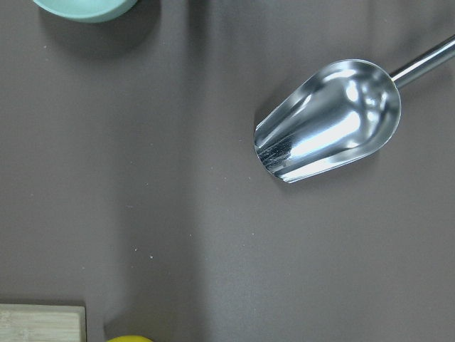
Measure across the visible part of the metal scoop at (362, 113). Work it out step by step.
Actual span: about 9.6 cm
Endpoints: (342, 60), (377, 150)
Span in pixels = sqrt((377 - 342)^2 + (150 - 60)^2) = 97 px
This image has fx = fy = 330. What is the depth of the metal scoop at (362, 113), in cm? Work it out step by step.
Distance = focal length * actual span / span in pixels = 330 * 9.6 / 97 = 32.7 cm
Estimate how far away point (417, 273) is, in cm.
36.7
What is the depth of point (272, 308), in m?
0.37
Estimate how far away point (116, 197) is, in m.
0.37
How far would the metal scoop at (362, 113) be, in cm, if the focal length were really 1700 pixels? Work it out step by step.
Distance = focal length * actual span / span in pixels = 1700 * 9.6 / 97 = 168.2 cm
